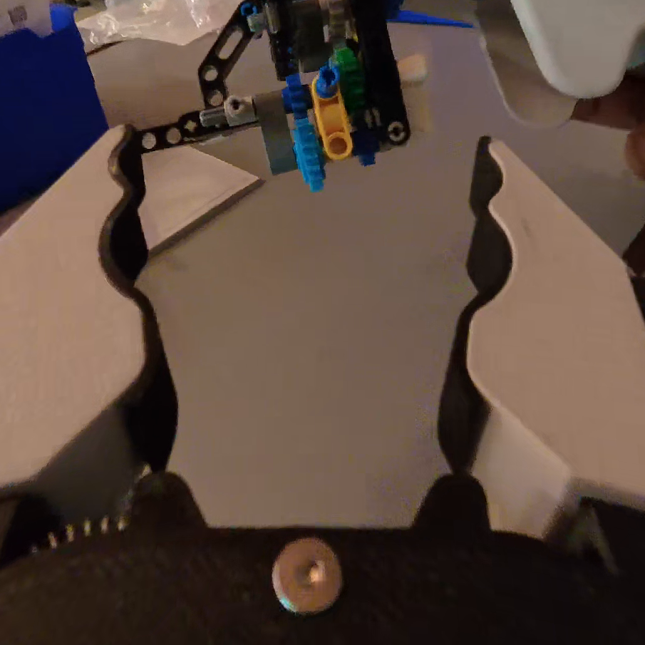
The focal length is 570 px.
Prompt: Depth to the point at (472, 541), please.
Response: The depth is 5.9 cm.

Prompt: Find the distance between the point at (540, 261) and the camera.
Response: Maybe 9.2 cm.

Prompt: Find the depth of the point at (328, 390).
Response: I'd estimate 22.4 cm.

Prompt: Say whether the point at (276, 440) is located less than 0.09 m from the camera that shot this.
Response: no

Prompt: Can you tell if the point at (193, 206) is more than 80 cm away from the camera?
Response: no

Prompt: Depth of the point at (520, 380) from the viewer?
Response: 7.6 cm or so.

